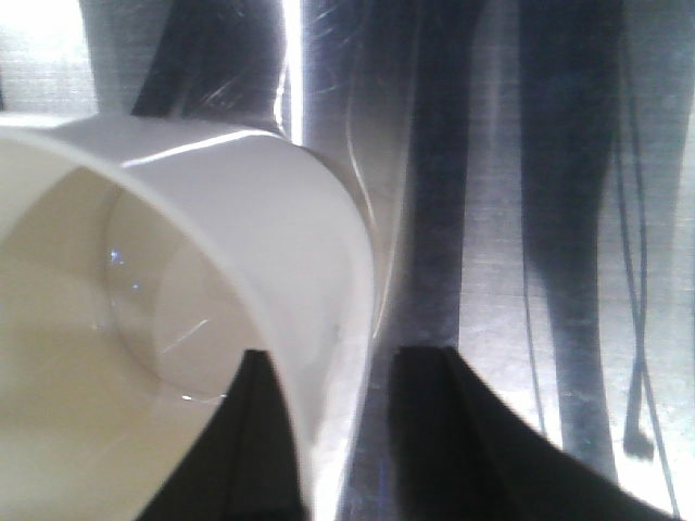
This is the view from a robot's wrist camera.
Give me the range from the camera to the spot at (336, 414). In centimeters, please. Maybe 19.1cm.
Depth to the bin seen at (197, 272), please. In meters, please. Its depth is about 0.207m.
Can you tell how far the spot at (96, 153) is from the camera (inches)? Depth: 2.9in.
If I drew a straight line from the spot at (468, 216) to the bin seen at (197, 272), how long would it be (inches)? Approximately 4.1in.
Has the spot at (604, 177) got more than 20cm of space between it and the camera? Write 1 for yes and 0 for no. 0
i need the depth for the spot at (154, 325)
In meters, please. Approximately 0.218m.
